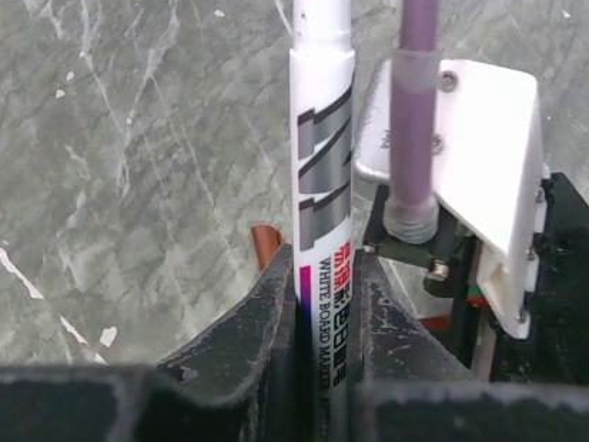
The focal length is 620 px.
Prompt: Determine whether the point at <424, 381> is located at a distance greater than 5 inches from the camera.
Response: No

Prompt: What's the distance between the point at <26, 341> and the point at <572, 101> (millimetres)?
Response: Approximately 326 millimetres

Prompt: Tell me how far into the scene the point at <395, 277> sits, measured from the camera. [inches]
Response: Approximately 12.6 inches

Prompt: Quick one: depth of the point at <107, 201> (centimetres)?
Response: Approximately 30.6 centimetres

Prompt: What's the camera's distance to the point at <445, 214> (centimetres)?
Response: Approximately 15.4 centimetres

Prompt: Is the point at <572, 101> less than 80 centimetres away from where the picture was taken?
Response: Yes

